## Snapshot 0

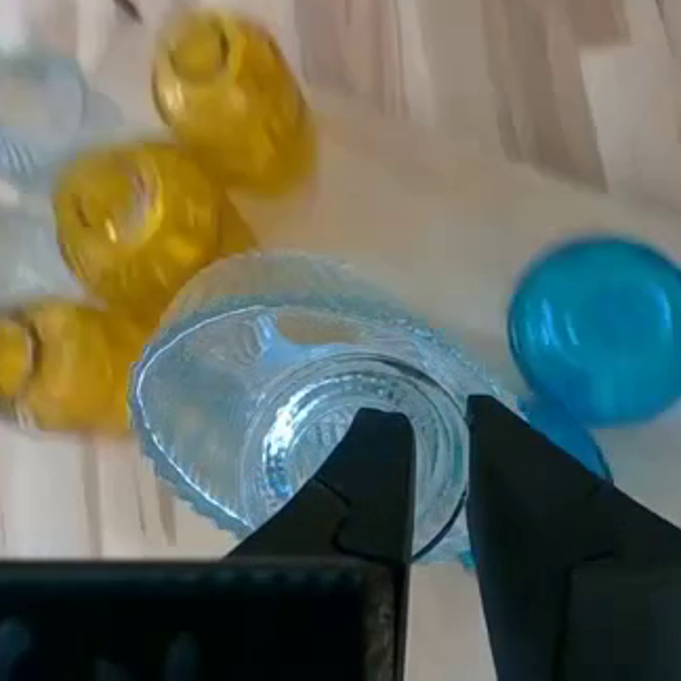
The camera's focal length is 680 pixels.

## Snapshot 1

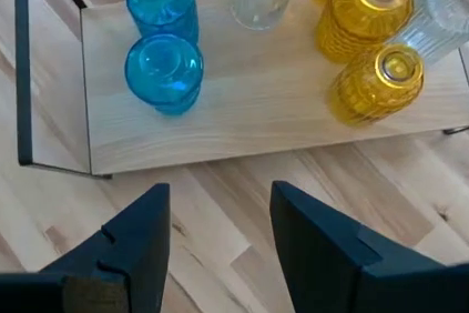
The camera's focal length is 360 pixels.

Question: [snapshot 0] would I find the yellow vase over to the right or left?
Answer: left

